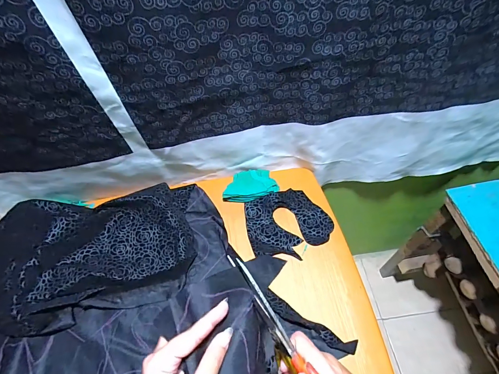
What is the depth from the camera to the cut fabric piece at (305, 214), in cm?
58.8
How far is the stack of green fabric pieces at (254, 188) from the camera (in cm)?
62.9
